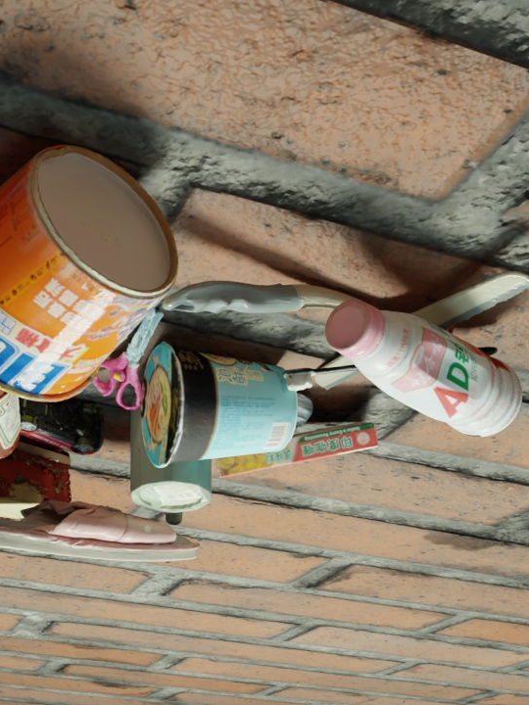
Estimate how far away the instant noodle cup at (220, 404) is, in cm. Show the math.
Edges: (142, 404), (297, 404)
Physical span across the view ≈ 14.0 cm
Span in pixels = 297 - 142 = 155 px
Focal length ≈ 900 px
Depth = focal length * physical span / span in pixels = 900 * 14.0 / 155 = 81.3 cm
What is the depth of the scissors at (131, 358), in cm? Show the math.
Edges: (156, 307), (131, 411)
Physical span across the view ≈ 9.5 cm
Span in pixels = sqrt((156 - 131)^2 + (411 - 307)^2) = 107 px
Depth = focal length * physical span / span in pixels = 900 * 9.5 / 107 = 79.9 cm
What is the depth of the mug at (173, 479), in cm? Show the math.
Edges: (132, 411), (176, 524)
Physical span across the view ≈ 12.1 cm
Span in pixels = sqrt((176 - 132)^2 + (524 - 411)^2) = 121 px
Depth = focal length * physical span / span in pixels = 900 * 12.1 / 121 = 90.0 cm
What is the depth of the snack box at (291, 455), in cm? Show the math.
Edges: (216, 463), (376, 432)
Physical span across the view ≈ 16.3 cm
Span in pixels = sqrt((376 - 216)^2 + (463 - 432)^2) = 163 px
Depth = focal length * physical span / span in pixels = 900 * 16.3 / 163 = 90.0 cm
